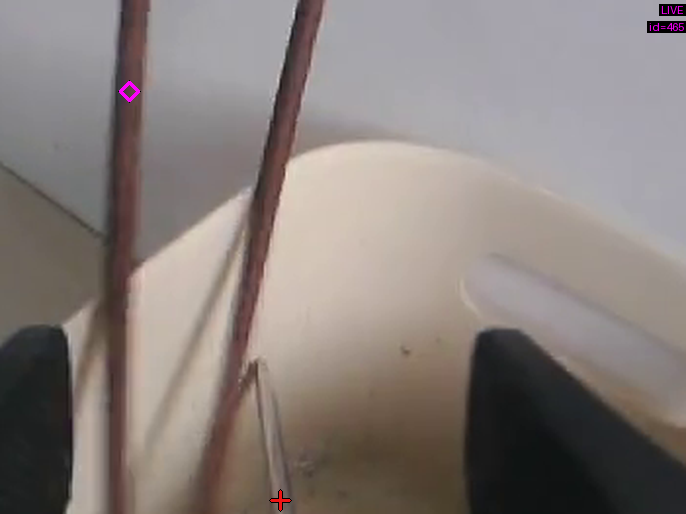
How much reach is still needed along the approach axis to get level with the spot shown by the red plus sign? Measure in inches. Around 6.4 inches forward.
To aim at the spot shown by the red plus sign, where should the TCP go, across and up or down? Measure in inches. 0.2 inches to the right and 6.3 inches down in the gripper's frame.
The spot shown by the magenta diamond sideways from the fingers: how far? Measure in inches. My estimate is 2.0 inches to the left.
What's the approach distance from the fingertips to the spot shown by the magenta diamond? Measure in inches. About 10.1 inches along the axis.
